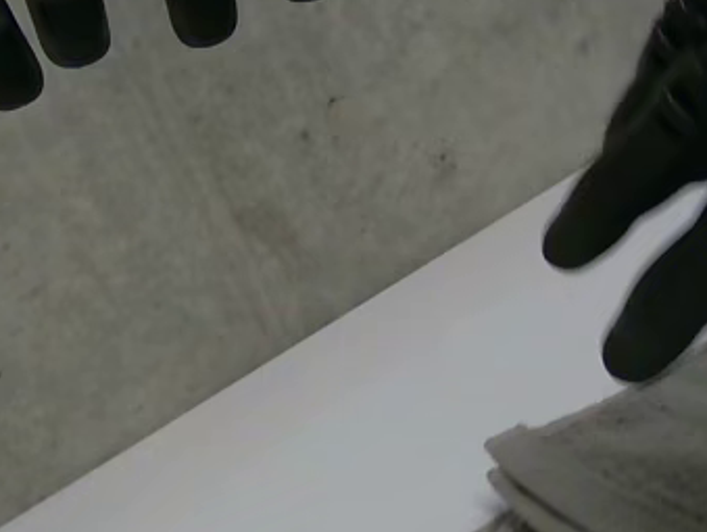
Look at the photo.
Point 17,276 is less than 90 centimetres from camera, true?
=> yes
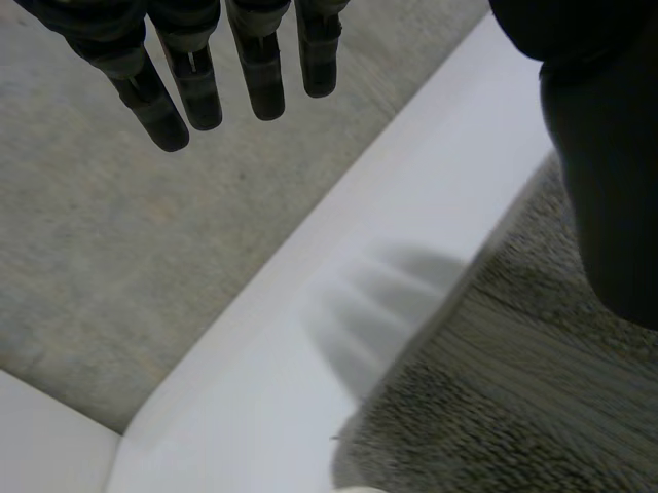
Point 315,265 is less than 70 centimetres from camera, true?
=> yes
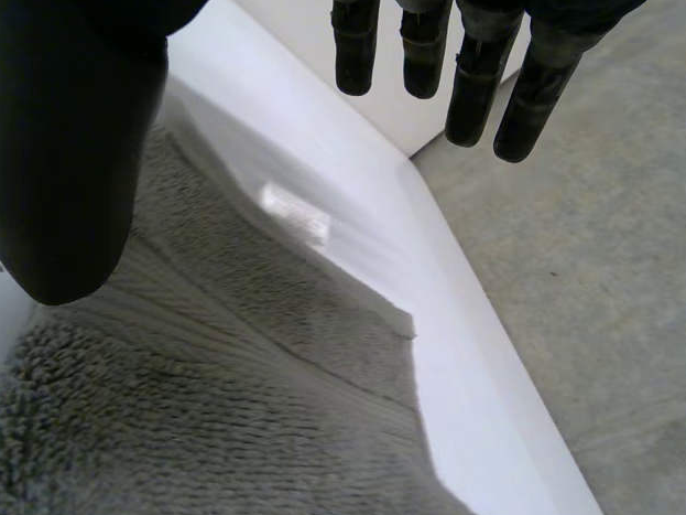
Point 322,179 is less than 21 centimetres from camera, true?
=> no
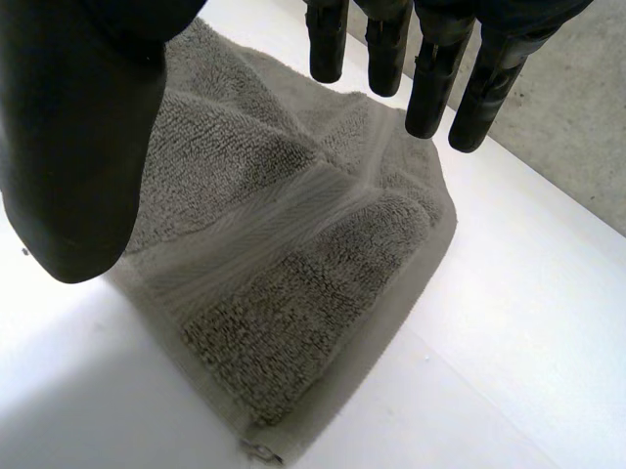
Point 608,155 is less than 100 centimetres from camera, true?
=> yes
